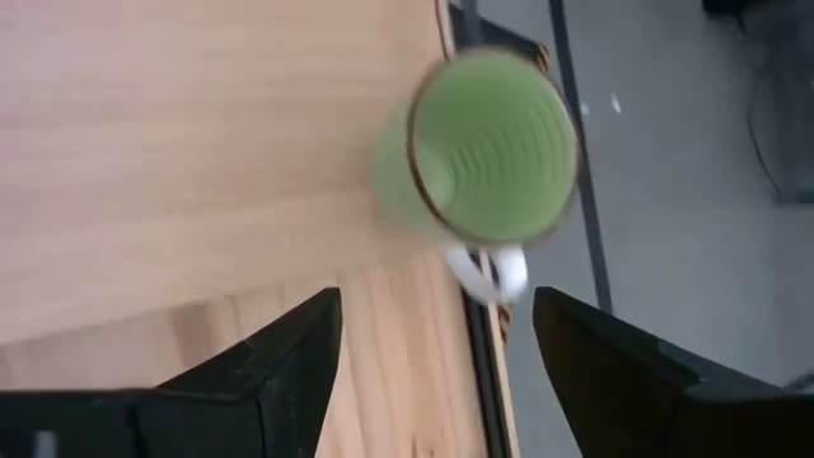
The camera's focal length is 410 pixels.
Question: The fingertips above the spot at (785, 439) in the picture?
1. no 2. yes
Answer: 2

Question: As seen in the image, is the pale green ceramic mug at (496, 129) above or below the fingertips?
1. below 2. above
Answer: 2

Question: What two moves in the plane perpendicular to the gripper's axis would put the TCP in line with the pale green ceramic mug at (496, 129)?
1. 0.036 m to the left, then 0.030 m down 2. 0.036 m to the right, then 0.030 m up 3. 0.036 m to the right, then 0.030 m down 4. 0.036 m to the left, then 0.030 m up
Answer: 2

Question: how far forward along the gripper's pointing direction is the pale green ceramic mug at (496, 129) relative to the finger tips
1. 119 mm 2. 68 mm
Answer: 1

